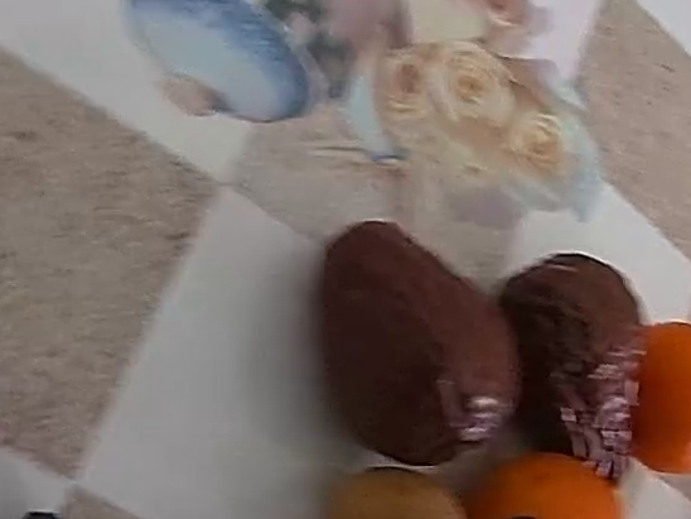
> If the picture were mirrored horizontally, on which side of the dark brown wrinkled avocado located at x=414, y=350 would the orange located at x=687, y=397 show up, right or left?
left
> Would a robot that believes the dark brown wrinkled avocado is further right than the orange located at x=687, y=397 in this view be mistaken?
yes
